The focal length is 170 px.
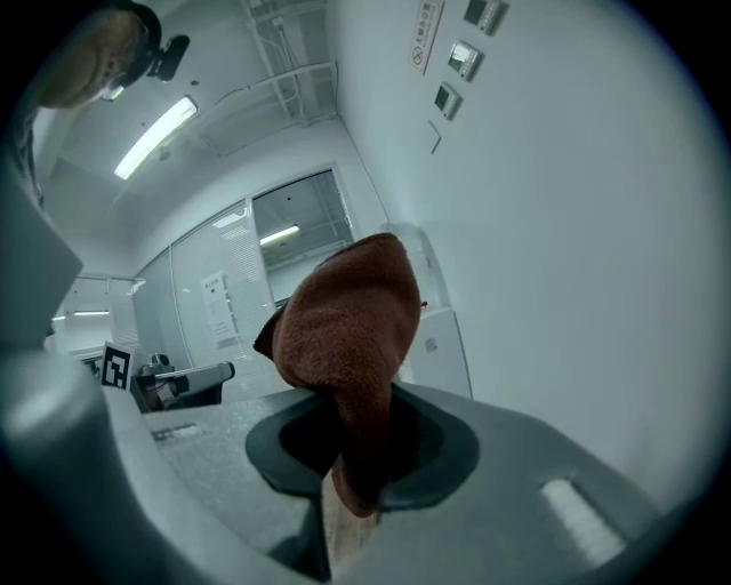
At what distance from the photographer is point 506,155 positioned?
27.0cm

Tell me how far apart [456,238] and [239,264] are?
1.775 meters

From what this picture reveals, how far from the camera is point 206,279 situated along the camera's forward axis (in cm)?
139.0

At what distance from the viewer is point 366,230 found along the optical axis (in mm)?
1425

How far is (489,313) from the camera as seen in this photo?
0.538 m

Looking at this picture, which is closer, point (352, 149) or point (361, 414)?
point (361, 414)

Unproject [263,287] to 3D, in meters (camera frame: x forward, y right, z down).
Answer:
(1.439, -0.953, -0.032)

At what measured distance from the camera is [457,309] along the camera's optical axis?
2.456 feet

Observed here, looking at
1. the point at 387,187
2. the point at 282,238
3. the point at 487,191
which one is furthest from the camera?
the point at 282,238

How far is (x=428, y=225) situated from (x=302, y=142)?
1.845 m

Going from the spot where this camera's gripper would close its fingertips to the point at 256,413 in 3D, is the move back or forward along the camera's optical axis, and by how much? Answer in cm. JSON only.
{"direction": "back", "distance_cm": 5.2}

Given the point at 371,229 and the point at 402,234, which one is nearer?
the point at 402,234

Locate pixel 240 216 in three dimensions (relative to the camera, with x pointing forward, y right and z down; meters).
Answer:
(1.450, -1.296, -0.759)

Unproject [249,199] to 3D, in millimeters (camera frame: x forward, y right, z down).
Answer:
(1448, -1209, -939)

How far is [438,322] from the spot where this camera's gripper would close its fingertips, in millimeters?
732

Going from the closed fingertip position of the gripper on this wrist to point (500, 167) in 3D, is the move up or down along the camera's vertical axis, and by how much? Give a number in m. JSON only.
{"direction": "up", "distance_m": 0.350}

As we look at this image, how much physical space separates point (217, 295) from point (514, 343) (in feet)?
7.122

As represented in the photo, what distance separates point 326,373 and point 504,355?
684 mm

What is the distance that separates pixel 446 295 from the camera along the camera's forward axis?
81.4 centimetres

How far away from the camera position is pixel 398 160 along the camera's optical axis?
780mm

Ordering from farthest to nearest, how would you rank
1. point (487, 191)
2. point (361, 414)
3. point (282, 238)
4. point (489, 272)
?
point (282, 238)
point (489, 272)
point (487, 191)
point (361, 414)

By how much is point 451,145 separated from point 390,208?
30.93 inches

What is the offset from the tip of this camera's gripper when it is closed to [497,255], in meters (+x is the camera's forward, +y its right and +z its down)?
(0.323, 0.385, -0.157)

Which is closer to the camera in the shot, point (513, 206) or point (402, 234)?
point (513, 206)

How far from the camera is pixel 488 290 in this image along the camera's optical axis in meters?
0.514

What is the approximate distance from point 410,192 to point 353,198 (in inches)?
31.97

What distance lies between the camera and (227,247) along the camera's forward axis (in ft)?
4.680
